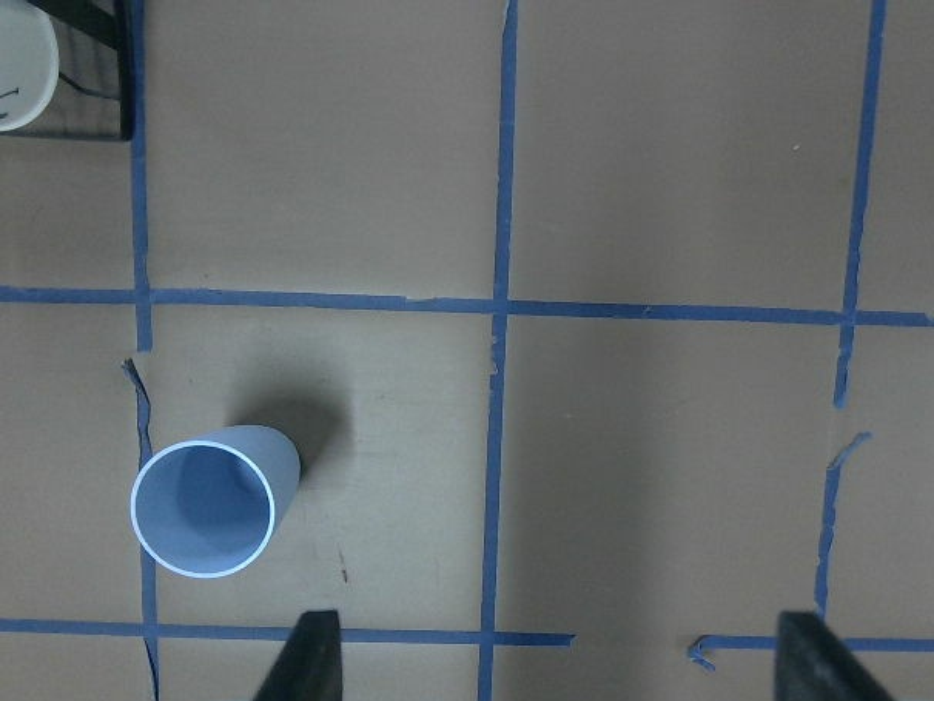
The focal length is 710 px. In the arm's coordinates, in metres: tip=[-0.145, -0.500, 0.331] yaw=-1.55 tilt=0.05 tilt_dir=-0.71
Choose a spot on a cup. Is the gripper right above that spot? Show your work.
Cup: pixel (210, 499)
Where the gripper would land: (504, 417)
Error right in the picture ~ -0.193 m
Error up in the picture ~ -0.045 m
Picture right, in the arm's axes = (cos(yaw), sin(yaw)) = (cos(-1.55), sin(-1.55)) = (0.021, -1.000)
Picture up, in the arm's axes = (-sin(yaw), cos(yaw)) = (1.000, 0.021)
Move = error right * picture right + error up * picture up = -0.193 * (0.021, -1.000) + (-0.045) * (1.000, 0.021) = (-0.049, 0.192) m
Goal = tip + move = (-0.145, -0.500) + (-0.049, 0.192) = (-0.194, -0.308) m
Length of the move = sqrt((-0.049)**2 + 0.192**2) = 0.198 m
Lined up (within 0.02 m)? 0.198 >= 0.02, so no
